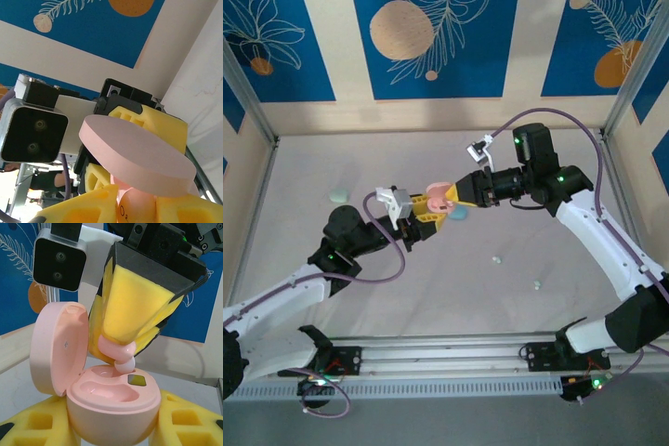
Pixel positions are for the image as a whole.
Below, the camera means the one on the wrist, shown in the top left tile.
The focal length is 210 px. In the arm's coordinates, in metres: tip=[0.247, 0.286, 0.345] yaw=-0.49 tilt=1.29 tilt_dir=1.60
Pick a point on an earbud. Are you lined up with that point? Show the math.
Earbud: pixel (136, 208)
Going straight down, the gripper lands at: (138, 194)
Gap right in the image ≈ 0.008 m
Gap up in the image ≈ -0.007 m
Image right, in the arm's axes = (cos(yaw), sin(yaw)) = (cos(-0.49), sin(-0.49)) = (0.882, -0.471)
Image up, in the arm's axes = (-sin(yaw), cos(yaw)) = (0.471, 0.882)
Move = gap right × image right + gap up × image up = 0.008 × (0.882, -0.471) + (-0.007) × (0.471, 0.882) = (0.004, -0.010) m
New position = tip + move = (0.247, 0.286) + (0.004, -0.010) = (0.251, 0.276) m
Distance to move = √(0.004² + (-0.010)²) = 0.011 m
Lined up (within 0.02 m)? 0.011 < 0.02, so yes
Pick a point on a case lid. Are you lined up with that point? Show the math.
Case lid: pixel (136, 153)
Going straight down, the gripper lands at: (138, 194)
Gap right in the image ≈ 0.019 m
Gap up in the image ≈ 0.010 m
Image right, in the arm's axes = (cos(yaw), sin(yaw)) = (cos(-0.49), sin(-0.49)) = (0.882, -0.471)
Image up, in the arm's axes = (-sin(yaw), cos(yaw)) = (0.471, 0.882)
Move = gap right × image right + gap up × image up = 0.019 × (0.882, -0.471) + 0.010 × (0.471, 0.882) = (0.021, 0.000) m
New position = tip + move = (0.247, 0.286) + (0.021, 0.000) = (0.268, 0.286) m
Distance to move = √(0.021² + 0.000²) = 0.021 m
Lined up (within 0.02 m)? 0.021 ≥ 0.02, so no
